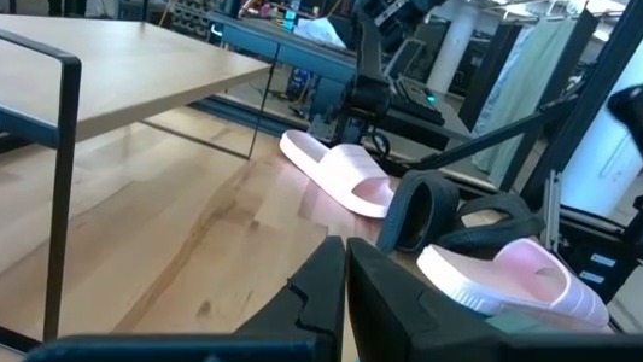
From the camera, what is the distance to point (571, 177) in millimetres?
743

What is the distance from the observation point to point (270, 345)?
34mm

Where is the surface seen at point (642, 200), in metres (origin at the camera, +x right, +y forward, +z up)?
(0.612, 0.756, -0.038)

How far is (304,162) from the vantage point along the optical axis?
0.65 meters

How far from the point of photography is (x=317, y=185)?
615mm

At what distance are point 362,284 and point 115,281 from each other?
28.9 centimetres

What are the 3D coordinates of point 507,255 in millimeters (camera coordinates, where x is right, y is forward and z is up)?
(213, 454, -85)

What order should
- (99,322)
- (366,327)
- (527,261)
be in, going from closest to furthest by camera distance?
1. (366,327)
2. (99,322)
3. (527,261)

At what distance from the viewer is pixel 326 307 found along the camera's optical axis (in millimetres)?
65

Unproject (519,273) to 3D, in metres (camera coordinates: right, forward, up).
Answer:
(0.216, 0.431, -0.101)

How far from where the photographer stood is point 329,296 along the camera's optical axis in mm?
70

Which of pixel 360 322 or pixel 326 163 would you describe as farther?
pixel 326 163

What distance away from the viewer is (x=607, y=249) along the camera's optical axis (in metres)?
0.72

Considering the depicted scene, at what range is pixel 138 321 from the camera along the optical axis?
0.922 ft

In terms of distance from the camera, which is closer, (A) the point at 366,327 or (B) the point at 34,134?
(A) the point at 366,327

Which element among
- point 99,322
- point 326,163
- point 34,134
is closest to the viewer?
point 34,134

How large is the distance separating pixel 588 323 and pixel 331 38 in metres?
1.12

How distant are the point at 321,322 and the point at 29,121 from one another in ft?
0.64

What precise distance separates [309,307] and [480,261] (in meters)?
0.41

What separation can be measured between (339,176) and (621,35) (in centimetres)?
50.2

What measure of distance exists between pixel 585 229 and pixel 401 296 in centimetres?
79.6

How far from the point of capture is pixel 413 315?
0.208 ft

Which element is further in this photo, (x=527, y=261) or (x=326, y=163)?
(x=326, y=163)
